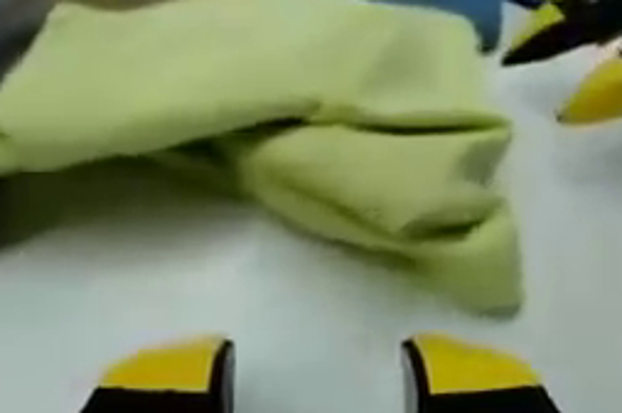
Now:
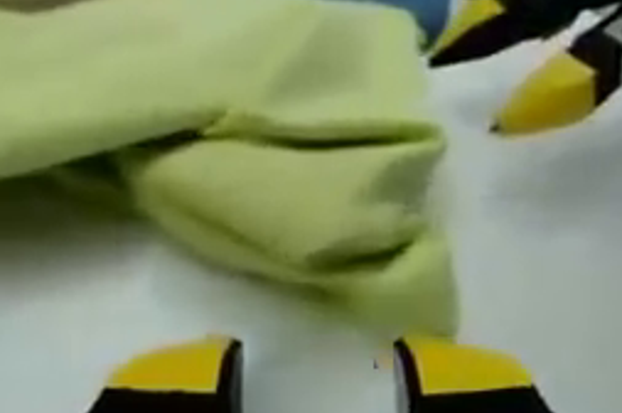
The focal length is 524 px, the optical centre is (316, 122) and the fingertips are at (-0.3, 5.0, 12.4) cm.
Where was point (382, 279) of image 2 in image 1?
[459, 249]
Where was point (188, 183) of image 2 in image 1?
[294, 163]
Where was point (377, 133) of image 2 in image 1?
[453, 123]
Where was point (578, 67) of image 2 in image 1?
out of view
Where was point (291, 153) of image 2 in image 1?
[383, 138]
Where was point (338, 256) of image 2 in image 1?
[426, 227]
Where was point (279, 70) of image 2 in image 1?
[366, 66]
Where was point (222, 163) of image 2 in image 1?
[325, 146]
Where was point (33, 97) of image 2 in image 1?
[131, 87]
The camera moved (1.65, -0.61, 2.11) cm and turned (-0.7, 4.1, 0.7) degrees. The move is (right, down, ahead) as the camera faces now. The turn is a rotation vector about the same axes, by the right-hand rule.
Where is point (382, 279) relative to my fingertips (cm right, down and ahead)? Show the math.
Same point in image 1: (459, 249)
Lens distortion: small
With the camera's turn undone = (459, 249) rotated by (0.7, -4.1, -0.7) degrees = (421, 239)
Parallax in y = 239 − 279 = -40 px
Pixels from centre = 239 − 122 = 117 px
Depth = (focal length × move down − pixels from centre × move ahead) ÷ parallax = (524 × (-0.61) − 117 × 2.11) ÷ (-40) = (-319.64 − 246.87) ÷ (-40) = -566.51 ÷ (-40) = 14.2 cm
Right of the camera = (x − centre x) × depth ÷ focal length = (382 − 316) × 14.2 ÷ 524 = 1.8 cm
Down from the camera = (y − centre y) × depth ÷ focal length = (279 − 122) × 14.2 ÷ 524 = 4.3 cm
Offset = (right, down, depth) − fingertips = (1.8, 4.3, 14.2) − (-0.3, 5.0, 12.4) = (2.1, -0.7, 1.8) cm
Between the fingers? no
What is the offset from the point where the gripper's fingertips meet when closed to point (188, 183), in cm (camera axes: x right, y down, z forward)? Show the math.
Same point in image 1: (294, 163)
Lens distortion: small
With the camera's turn undone = (294, 163) rotated by (0.7, -4.1, -0.7) degrees = (257, 157)
Parallax in x = 257 − 188 = 69 px
Pixels from centre = 257 − 316 = -59 px
Depth = (focal length × move right − pixels from centre × move ahead) ÷ parallax = (524 × 1.65 − (-59) × 2.11) ÷ 69 = (864.6 − (-124.49)) ÷ 69 = 989.09 ÷ 69 = 14.3 cm
Right of the camera = (x − centre x) × depth ÷ focal length = (188 − 316) × 14.3 ÷ 524 = -3.5 cm
Down from the camera = (y − centre y) × depth ÷ focal length = (183 − 122) × 14.3 ÷ 524 = 1.7 cm
Offset = (right, down, depth) − fingertips = (-3.5, 1.7, 14.3) − (-0.3, 5.0, 12.4) = (-3.2, -3.3, 1.9) cm
Between the fingers? no
